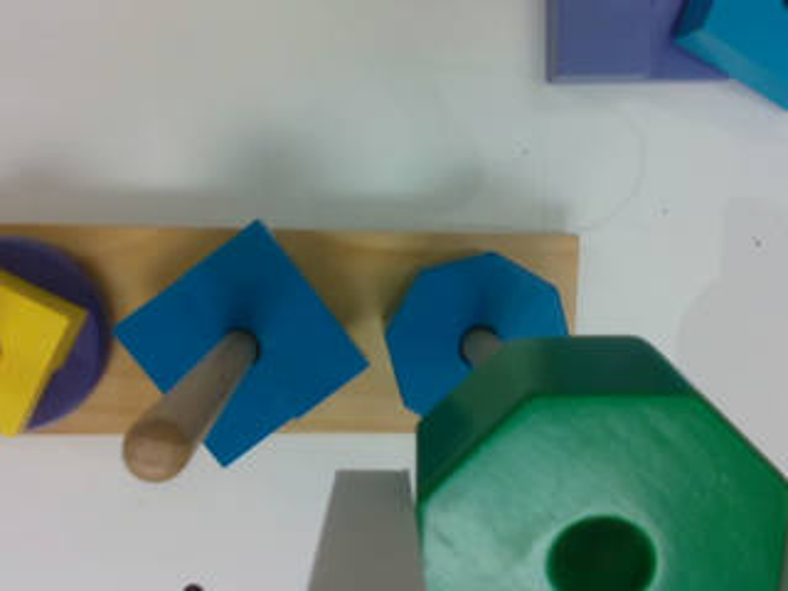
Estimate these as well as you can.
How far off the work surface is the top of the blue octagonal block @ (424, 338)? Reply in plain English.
The top of the blue octagonal block @ (424, 338) is 4.8 cm above the work surface.
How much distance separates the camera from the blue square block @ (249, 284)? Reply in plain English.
Measured from the camera, the blue square block @ (249, 284) is 27.6 cm away.
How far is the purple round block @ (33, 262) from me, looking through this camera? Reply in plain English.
The distance from the camera to the purple round block @ (33, 262) is 28.9 cm.
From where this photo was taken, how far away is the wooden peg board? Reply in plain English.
In this image, the depth of the wooden peg board is roughly 31.7 cm.
